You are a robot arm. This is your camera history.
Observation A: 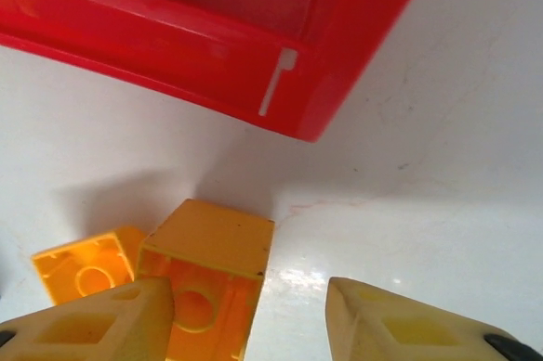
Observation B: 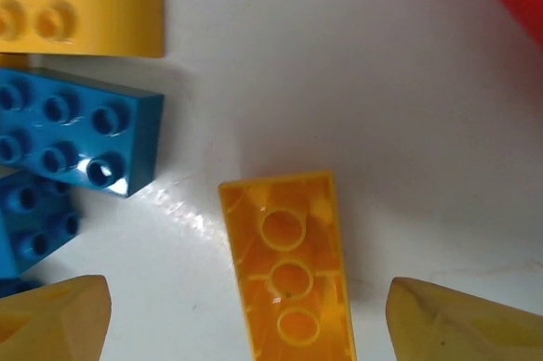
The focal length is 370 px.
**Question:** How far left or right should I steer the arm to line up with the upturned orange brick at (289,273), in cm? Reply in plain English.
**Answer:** My estimate is 1.2 centimeters right.

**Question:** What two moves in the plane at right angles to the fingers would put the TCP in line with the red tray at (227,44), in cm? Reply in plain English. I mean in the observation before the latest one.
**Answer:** It needs 0.5 centimeters left and 6.1 centimeters up.

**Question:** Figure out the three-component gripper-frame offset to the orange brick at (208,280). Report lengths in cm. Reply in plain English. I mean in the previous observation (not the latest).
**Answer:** I'd say 1.0 centimeters left, 0.3 centimeters up and 0.2 centimeters forward.

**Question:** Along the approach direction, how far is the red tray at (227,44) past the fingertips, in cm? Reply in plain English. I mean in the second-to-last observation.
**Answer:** About 0.9 centimeters, forward only.

